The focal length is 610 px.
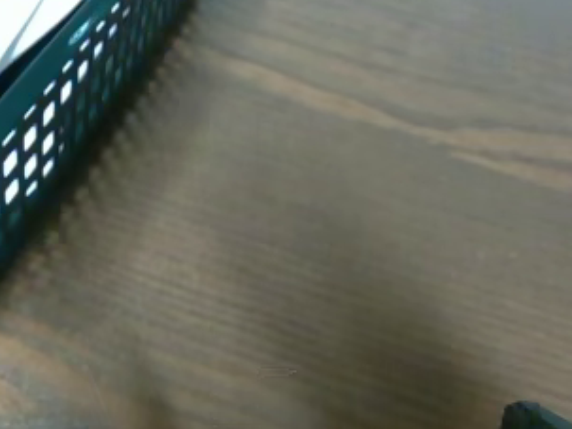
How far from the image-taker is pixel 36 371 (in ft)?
0.653

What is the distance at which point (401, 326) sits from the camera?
0.812ft

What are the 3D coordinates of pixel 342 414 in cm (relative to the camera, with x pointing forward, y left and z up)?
(22.0, -1.9, -7.1)

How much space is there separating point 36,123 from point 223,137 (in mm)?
120

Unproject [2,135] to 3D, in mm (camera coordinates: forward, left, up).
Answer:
(149, 72, 20)

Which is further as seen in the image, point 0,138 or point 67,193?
point 67,193

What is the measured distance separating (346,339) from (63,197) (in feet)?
0.413

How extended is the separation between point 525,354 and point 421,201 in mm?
78

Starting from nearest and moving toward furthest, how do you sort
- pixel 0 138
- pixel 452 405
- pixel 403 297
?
pixel 0 138 → pixel 452 405 → pixel 403 297

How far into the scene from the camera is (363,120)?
31.3 cm

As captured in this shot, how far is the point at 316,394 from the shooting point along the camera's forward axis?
221 millimetres

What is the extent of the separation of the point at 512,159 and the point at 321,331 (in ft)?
0.487

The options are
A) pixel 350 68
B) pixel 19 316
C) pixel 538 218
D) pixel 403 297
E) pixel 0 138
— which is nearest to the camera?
pixel 0 138

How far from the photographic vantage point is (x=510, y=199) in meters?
0.305

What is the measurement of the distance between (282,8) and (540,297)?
0.204 metres

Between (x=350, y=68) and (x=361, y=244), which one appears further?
(x=350, y=68)

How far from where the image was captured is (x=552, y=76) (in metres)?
0.374

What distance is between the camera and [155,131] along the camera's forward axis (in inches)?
10.86

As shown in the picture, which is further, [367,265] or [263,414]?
[367,265]

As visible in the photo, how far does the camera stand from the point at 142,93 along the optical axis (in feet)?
0.943

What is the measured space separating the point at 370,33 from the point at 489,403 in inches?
8.40

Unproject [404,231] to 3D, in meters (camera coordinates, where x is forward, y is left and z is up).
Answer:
(0.277, -0.051, -0.007)

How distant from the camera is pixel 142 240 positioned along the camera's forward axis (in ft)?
0.787
